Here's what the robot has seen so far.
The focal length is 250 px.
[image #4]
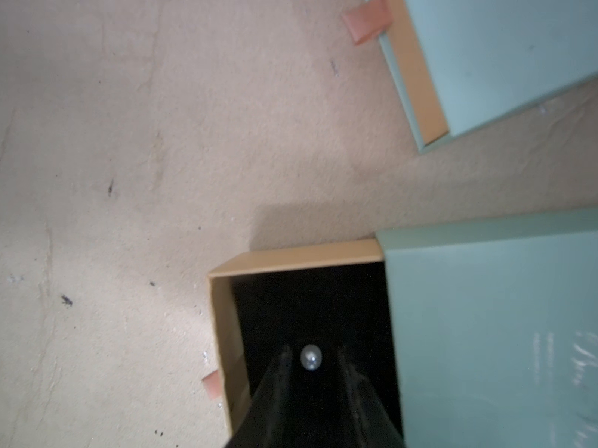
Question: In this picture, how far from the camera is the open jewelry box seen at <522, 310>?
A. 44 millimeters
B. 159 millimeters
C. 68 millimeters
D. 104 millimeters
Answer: C

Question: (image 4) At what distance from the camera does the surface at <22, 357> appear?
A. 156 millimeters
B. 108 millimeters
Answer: A

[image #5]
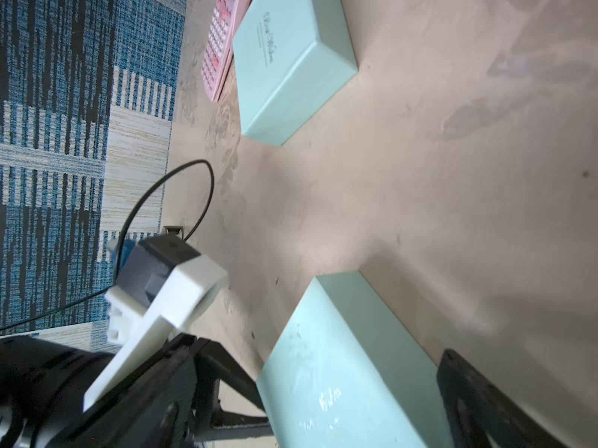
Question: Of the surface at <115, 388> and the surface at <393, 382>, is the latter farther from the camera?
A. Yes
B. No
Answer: B

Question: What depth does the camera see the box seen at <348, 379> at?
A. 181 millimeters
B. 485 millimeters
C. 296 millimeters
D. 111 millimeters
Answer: D

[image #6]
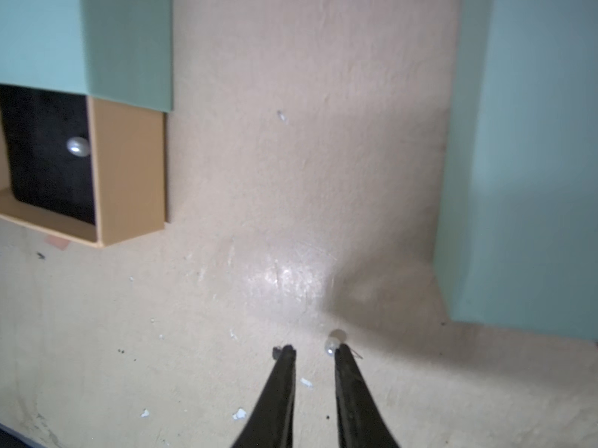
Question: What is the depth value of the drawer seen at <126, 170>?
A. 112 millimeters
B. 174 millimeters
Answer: A

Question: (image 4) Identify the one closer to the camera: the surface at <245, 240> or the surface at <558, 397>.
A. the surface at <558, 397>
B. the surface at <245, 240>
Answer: A

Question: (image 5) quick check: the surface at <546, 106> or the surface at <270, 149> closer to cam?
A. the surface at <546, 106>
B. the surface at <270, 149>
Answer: A

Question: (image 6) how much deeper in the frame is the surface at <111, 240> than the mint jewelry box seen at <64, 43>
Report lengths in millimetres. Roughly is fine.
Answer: 21 millimeters

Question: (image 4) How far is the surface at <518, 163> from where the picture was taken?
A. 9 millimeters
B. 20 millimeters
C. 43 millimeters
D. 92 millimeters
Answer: D

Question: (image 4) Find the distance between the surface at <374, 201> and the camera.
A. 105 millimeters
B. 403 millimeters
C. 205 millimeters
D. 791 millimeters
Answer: A

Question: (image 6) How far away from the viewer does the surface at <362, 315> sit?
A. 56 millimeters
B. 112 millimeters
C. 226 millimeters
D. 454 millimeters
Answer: B

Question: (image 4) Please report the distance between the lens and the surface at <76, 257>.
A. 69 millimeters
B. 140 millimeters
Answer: B

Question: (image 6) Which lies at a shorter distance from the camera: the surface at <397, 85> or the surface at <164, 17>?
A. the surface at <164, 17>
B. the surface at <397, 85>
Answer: B

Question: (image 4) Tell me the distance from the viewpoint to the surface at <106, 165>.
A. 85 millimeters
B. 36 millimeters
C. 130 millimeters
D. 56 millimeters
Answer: C

